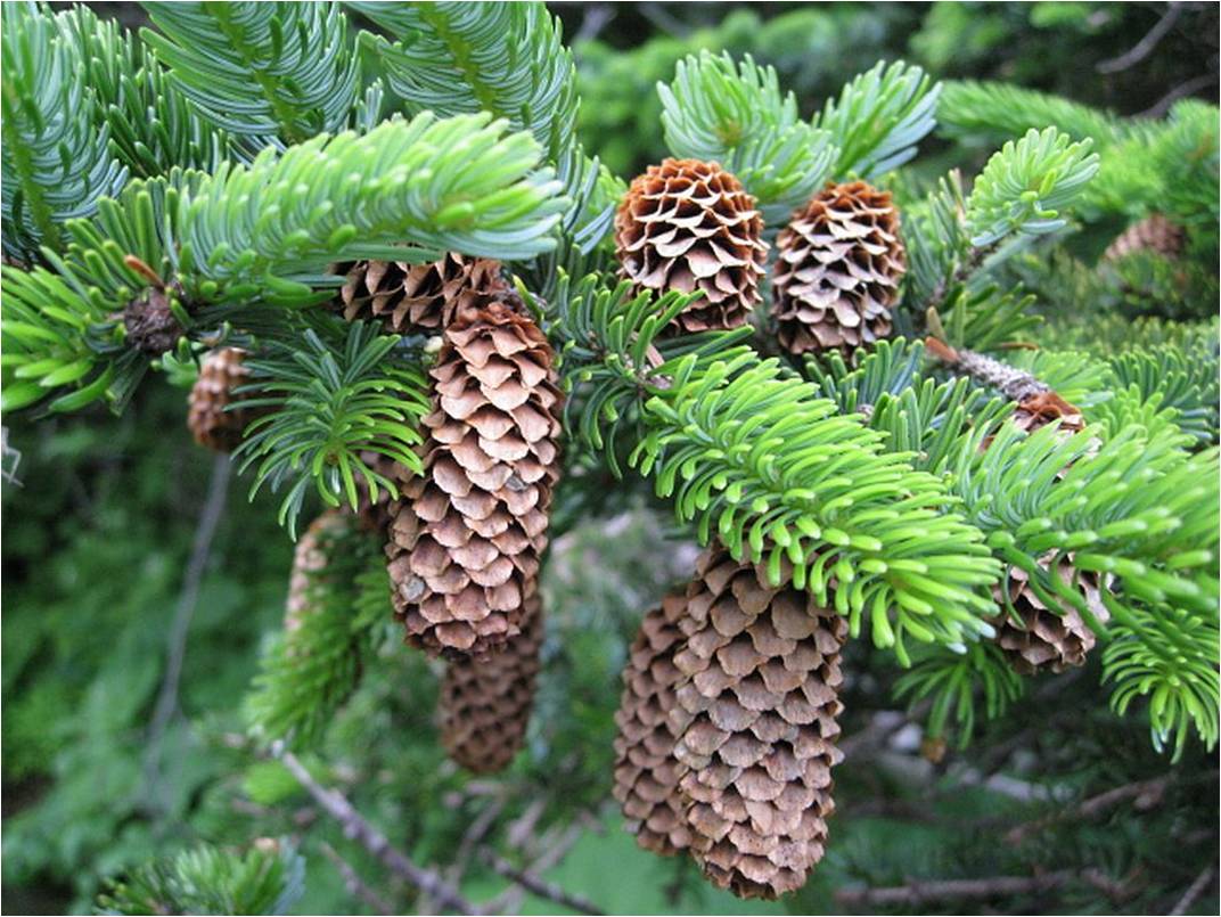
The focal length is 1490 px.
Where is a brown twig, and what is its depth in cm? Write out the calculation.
Location: (952, 889)
Edges: (835, 899), (1078, 877)
Span in pixels = sqrt((1078 - 835)^2 + (899 - 877)^2) = 244 px
Physical span: about 7.0 cm
Distance = focal length * physical span / span in pixels = 1490 * 7.0 / 244 = 42.7 cm
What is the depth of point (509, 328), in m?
0.307
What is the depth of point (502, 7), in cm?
29.3
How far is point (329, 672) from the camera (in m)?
0.387
